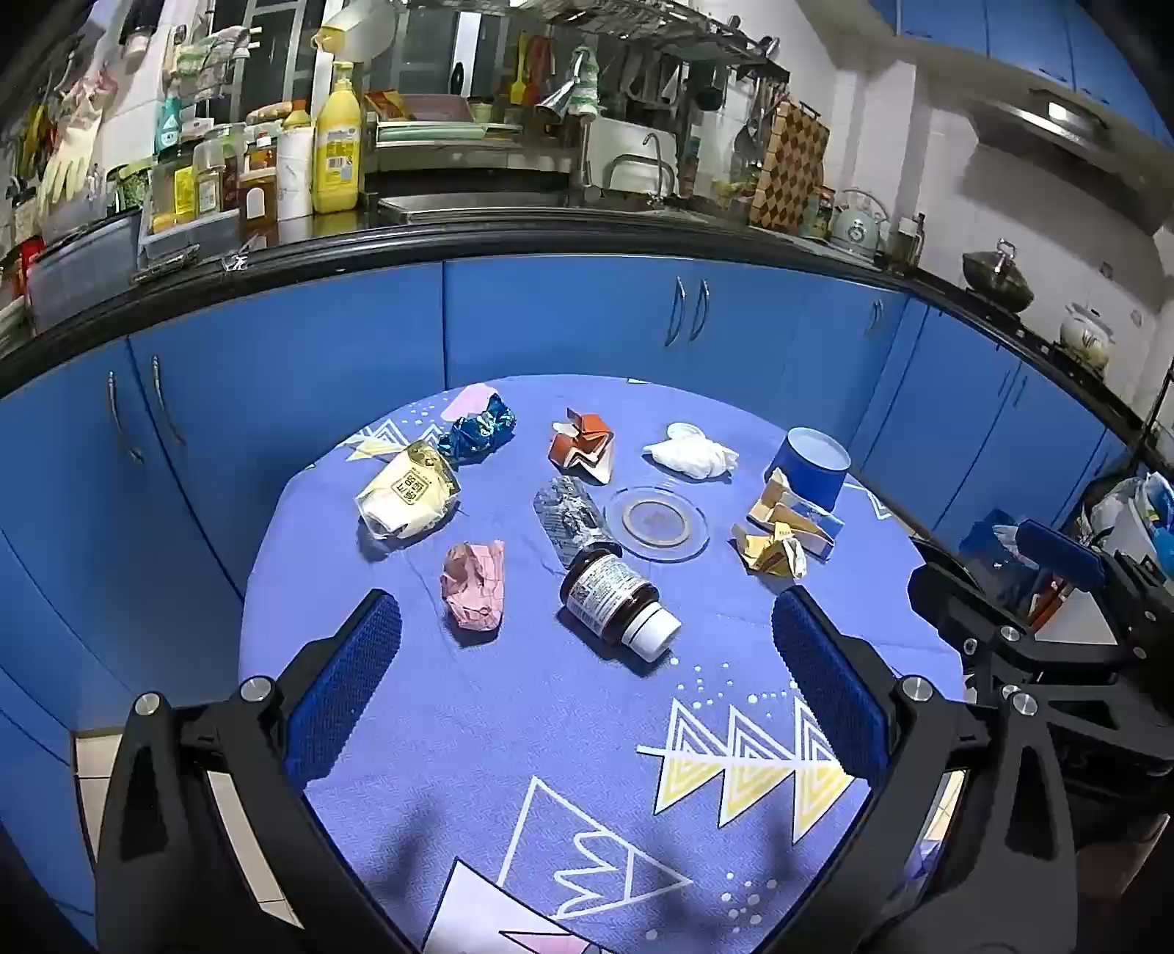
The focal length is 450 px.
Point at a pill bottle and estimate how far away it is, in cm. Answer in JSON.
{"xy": [613, 601], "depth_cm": 24.2}
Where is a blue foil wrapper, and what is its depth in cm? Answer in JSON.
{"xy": [475, 435], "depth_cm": 38.0}
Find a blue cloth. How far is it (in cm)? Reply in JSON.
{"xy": [519, 756], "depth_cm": 19.8}
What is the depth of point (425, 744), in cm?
19.5
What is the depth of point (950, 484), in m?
1.163
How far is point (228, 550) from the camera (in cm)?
46.2
